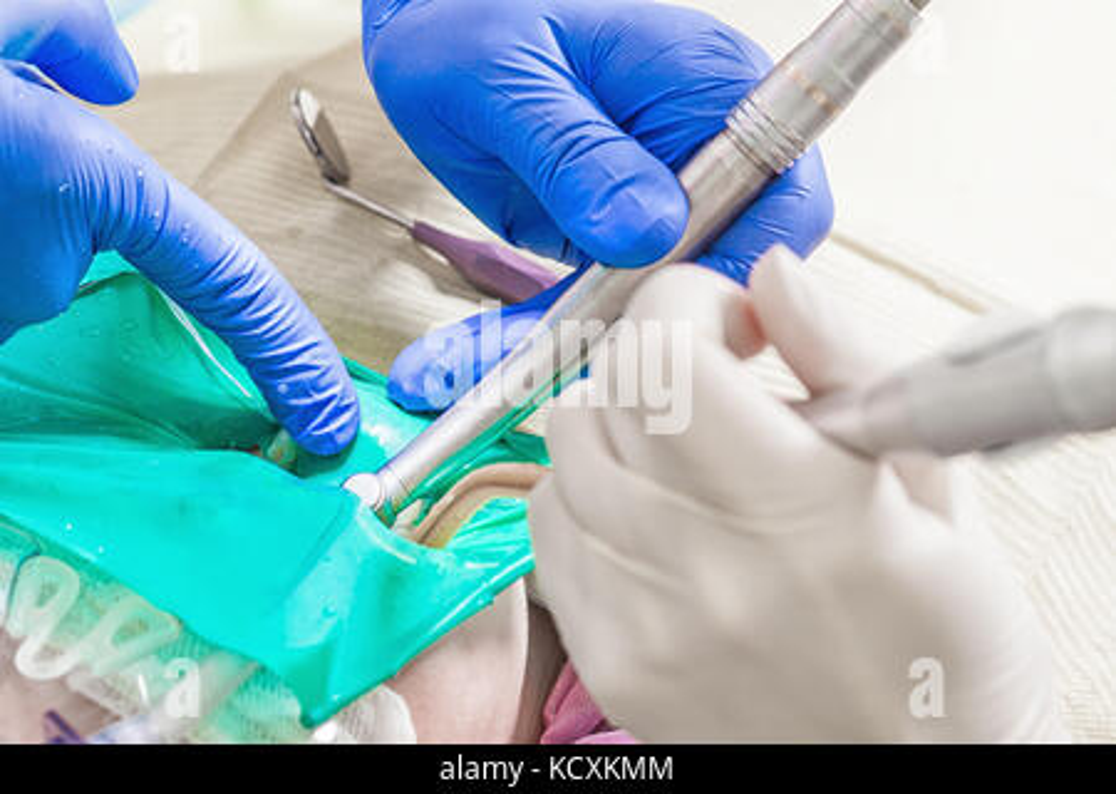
The breadth of the white latex glove at x=775, y=554 is about 96 millimetres.
The white latex glove at x=775, y=554 has a depth from the camera of 303 millimetres.
